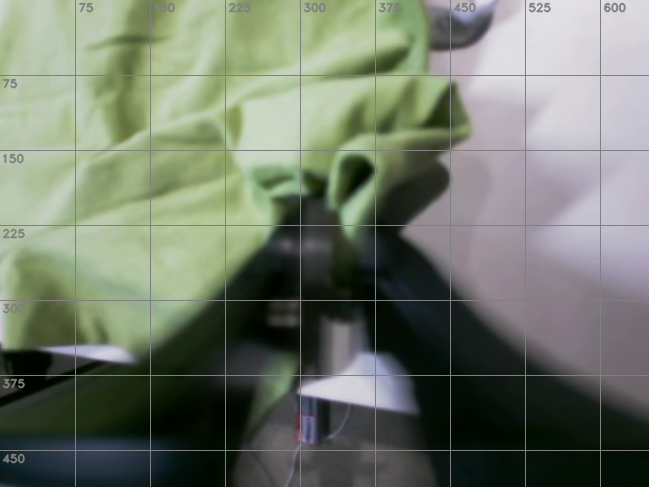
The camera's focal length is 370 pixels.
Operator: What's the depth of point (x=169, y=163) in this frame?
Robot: 14.3 centimeters.
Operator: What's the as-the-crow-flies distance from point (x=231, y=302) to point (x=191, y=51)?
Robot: 10.7 centimeters.
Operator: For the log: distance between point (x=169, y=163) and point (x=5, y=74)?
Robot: 9.2 centimeters.
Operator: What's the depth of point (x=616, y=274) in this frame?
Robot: 10.9 centimeters.
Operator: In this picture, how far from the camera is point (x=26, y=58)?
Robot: 15.9 centimeters.
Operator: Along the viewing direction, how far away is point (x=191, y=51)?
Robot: 13.7 centimeters.
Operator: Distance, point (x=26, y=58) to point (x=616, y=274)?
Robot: 23.7 centimeters.
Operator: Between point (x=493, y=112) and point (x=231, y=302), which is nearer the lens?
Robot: Point (x=231, y=302).
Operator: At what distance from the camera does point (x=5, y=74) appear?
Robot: 16.3 centimeters.
